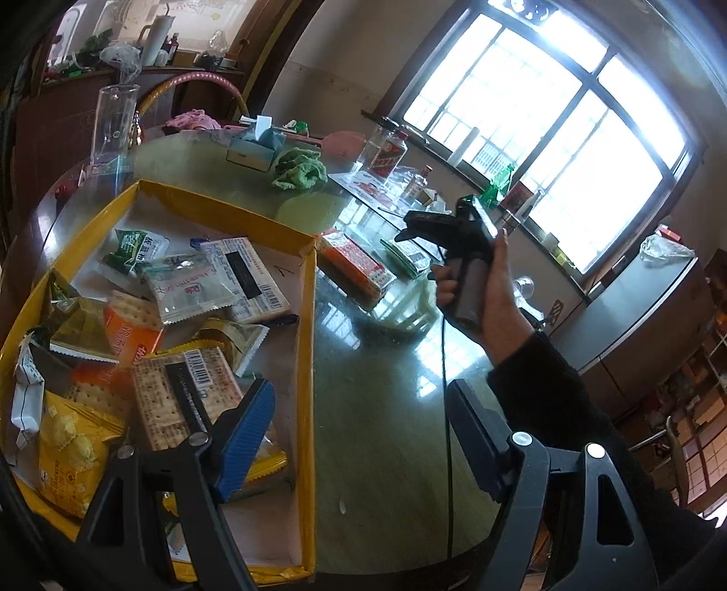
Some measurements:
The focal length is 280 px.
* **z offset the spot at pixel x=241, y=271 from the spot at pixel x=313, y=463:** 9.2 centimeters
* **depth reading for the spot at pixel x=495, y=466:** 6.6 centimeters
* **estimated depth of the spot at pixel x=559, y=282:** 144.5 centimeters
* **true distance the spot at pixel x=559, y=282 to the spot at pixel x=313, y=463:** 184.1 centimeters
* **depth of the spot at pixel x=275, y=238:** 29.6 centimeters
* **greater camera distance (the spot at pixel x=337, y=343, the spot at pixel x=428, y=349):** the spot at pixel x=428, y=349
* **distance from the spot at pixel x=428, y=349 to the spot at pixel x=337, y=343:** 14.9 centimeters
* **dist the spot at pixel x=241, y=271 to the spot at pixel x=495, y=466:** 24.3 centimeters
